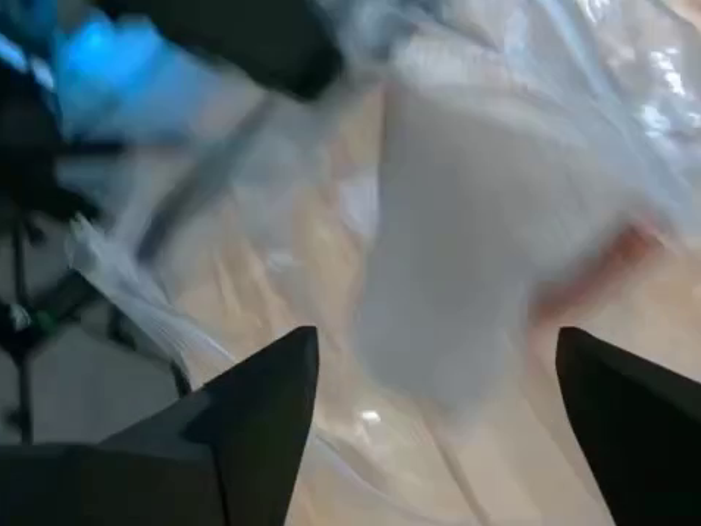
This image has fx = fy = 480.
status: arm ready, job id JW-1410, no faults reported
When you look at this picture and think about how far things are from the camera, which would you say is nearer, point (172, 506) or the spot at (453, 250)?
Point (172, 506).

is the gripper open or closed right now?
it's open, with a wide gap between the two black fingers.

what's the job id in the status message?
it's JW-1410

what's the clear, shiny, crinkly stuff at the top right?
it looks like clear plastic, like a bag or wrapping.

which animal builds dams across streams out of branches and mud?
a beaver

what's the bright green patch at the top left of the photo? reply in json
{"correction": "the bright patch at the top left is blue, not green", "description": "a blurry blue area, too unclear to name"}

